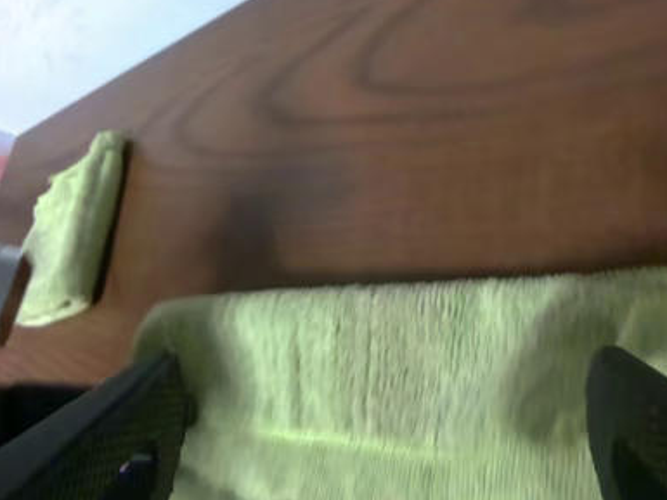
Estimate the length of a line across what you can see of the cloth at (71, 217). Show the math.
Real span ≈ 15.7 cm
Opposite edges: (44, 325), (89, 149)
Apparent span = sqrt((89 - 44)^2 + (325 - 149)^2) = 182 px
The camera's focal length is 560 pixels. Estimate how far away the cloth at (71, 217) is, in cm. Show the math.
Depth = focal length * real span / apparent span = 560 * 15.7 / 182 = 48.3 cm
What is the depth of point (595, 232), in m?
0.18
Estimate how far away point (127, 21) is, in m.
0.57
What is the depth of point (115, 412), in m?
0.08
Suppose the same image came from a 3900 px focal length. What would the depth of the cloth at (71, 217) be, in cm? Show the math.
Depth = focal length * real span / apparent span = 3900 * 15.7 / 182 = 336.4 cm
